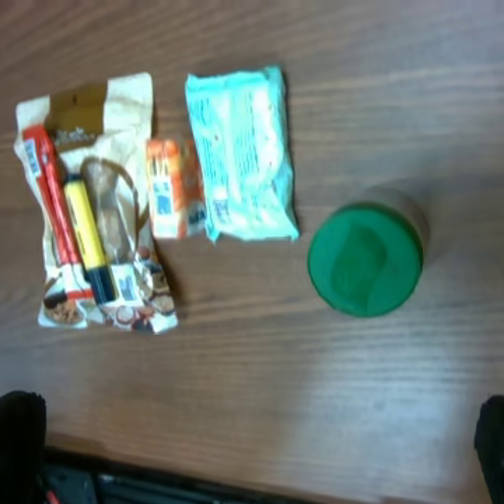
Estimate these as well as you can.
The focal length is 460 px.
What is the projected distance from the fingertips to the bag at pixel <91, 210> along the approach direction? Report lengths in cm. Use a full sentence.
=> The forward offset of the bag at pixel <91, 210> from the gripper's fingertips along the gripper's pointing direction is 30.0 cm.
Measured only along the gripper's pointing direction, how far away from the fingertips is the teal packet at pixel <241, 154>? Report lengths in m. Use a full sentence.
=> Along the tool axis, the teal packet at pixel <241, 154> sits beyond the tool tip by 0.262 m.
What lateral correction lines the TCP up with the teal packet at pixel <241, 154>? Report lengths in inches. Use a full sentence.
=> The lateral move that lines the hand up with the teal packet at pixel <241, 154> is 0.7 in left.
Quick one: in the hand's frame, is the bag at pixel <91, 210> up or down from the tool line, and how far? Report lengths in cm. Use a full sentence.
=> The up/down move of the end effector in its own frame that lines it up with the bag at pixel <91, 210> is 6.1 cm down.
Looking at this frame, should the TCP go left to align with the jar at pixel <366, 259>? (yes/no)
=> No
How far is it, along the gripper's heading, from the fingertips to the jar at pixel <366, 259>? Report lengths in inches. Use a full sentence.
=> Looking down the gripper's axis, the fingertips are behind the jar at pixel <366, 259> by 6.4 in.
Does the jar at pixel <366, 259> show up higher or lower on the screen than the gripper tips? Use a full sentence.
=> The jar at pixel <366, 259> is higher in the photo.
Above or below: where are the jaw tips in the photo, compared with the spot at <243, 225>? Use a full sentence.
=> The jaw tips appear below the spot at <243, 225> in the photo.
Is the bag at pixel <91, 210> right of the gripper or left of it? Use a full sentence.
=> With respect to the fingers, the bag at pixel <91, 210> is located on the left.
